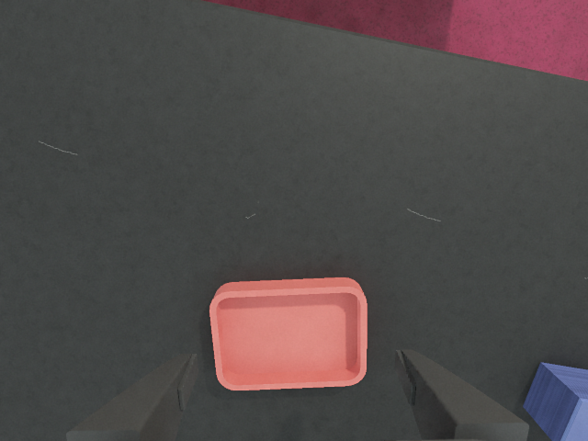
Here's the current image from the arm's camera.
> What depth does the camera see the surface at (554, 179) at, in centimeters?
21.2 cm.
> Who's farther from the camera here, the cube seen at (559, 401) or the surface at (101, 36)?
The cube seen at (559, 401).
> Estimate depth: the tray seen at (289, 333). Report lengths in centimeters.
23.2 cm.
> Depth reading at the surface at (288, 107), in centimeters?
20.1 cm.
